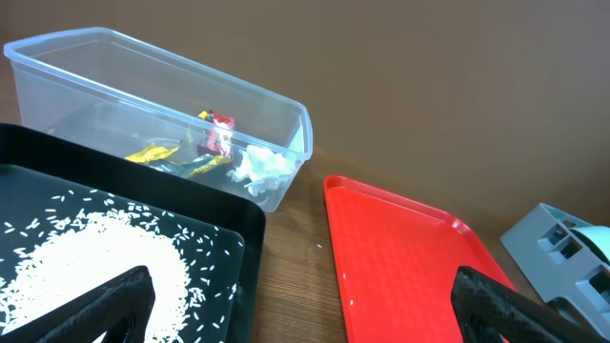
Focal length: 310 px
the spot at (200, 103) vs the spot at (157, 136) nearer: spot at (157, 136)
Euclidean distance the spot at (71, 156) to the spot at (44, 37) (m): 0.141
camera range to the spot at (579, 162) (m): 0.660
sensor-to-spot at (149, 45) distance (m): 0.436
